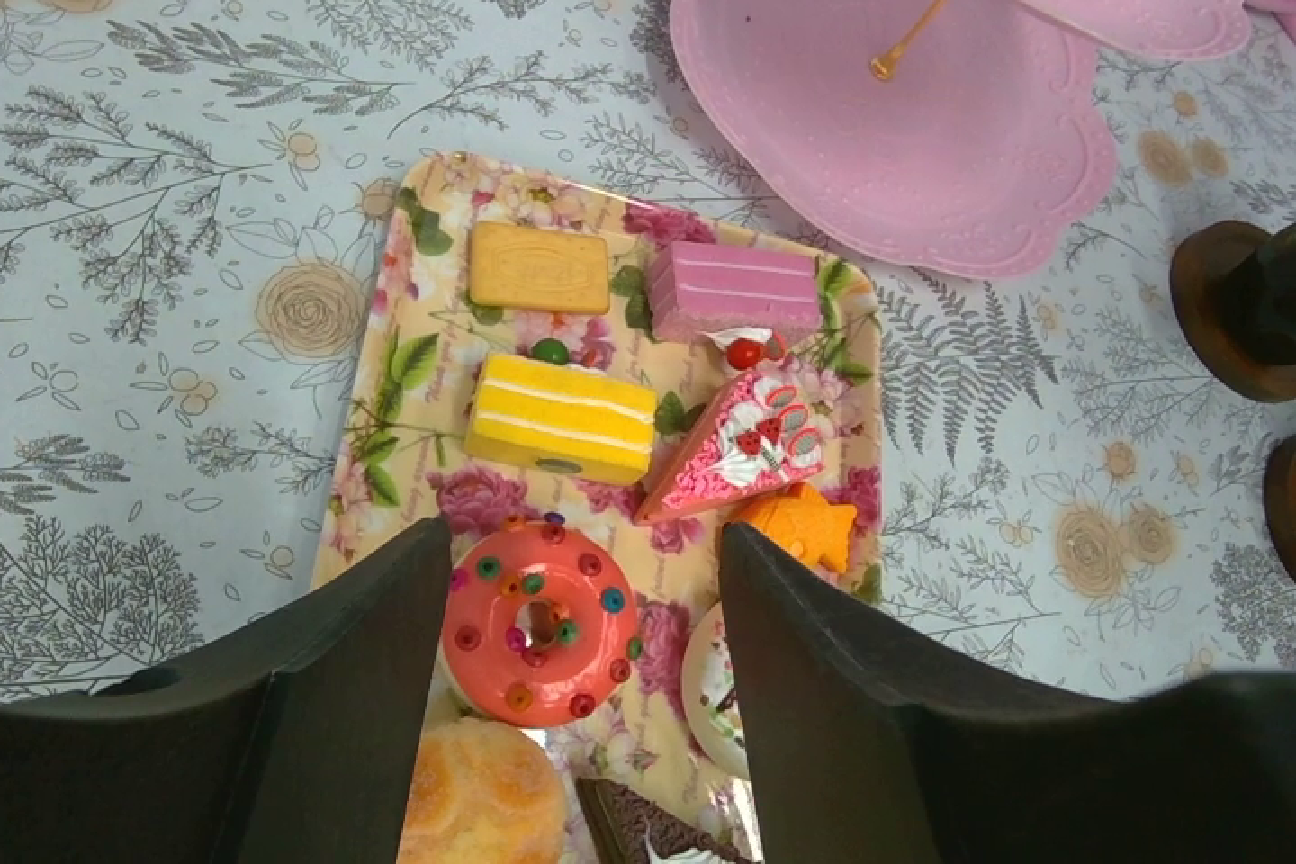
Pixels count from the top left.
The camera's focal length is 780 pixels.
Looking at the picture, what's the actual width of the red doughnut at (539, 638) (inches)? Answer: Approximately 2.5 in
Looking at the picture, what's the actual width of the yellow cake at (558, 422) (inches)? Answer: Approximately 1.5 in
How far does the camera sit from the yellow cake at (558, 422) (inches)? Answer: Approximately 10.7 in
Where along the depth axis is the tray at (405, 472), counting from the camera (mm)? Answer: Approximately 280 mm
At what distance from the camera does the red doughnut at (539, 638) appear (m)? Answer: Approximately 0.250 m
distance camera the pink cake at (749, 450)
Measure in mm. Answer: Approximately 280 mm
